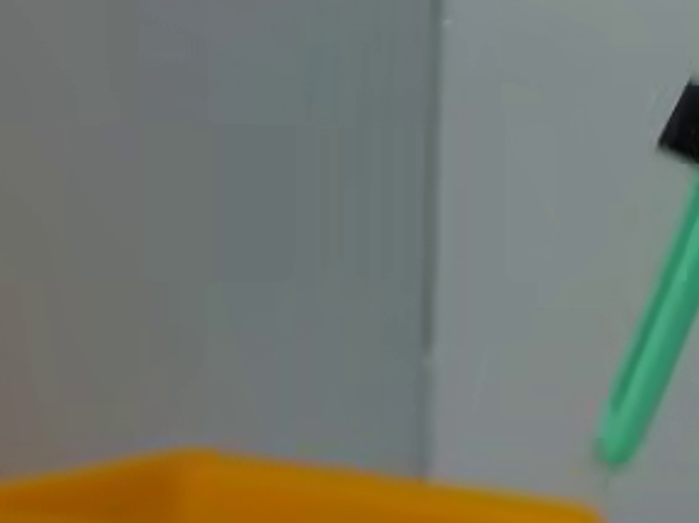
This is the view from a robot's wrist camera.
The surface at column 18, row 274 is at a depth of 63 cm.
The surface at column 235, row 519 is at a depth of 59 cm.
The surface at column 553, row 101 is at a depth of 92 cm.
The surface at column 233, row 262 is at a depth of 76 cm.
